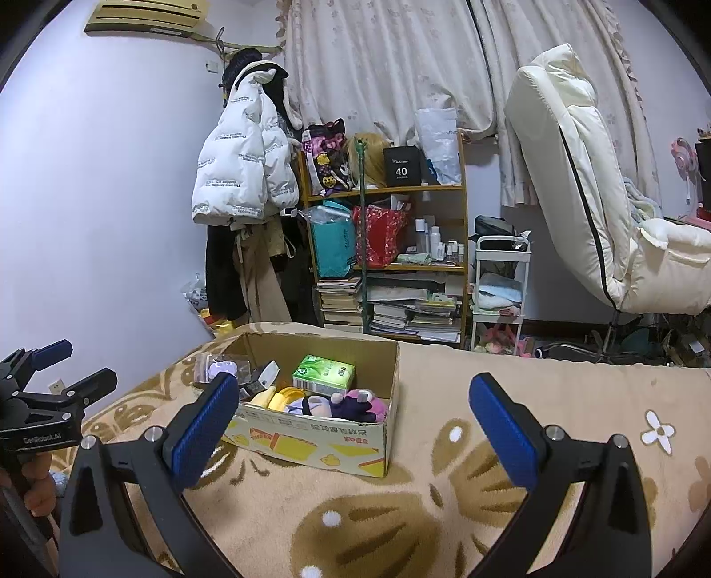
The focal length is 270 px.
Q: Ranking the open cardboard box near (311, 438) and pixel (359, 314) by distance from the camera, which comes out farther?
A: Pixel (359, 314).
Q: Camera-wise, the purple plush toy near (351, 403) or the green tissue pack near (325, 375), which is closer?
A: I'd say the purple plush toy.
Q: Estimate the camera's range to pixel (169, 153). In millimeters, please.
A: 1010 mm, roughly.
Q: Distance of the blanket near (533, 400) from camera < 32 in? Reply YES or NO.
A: YES
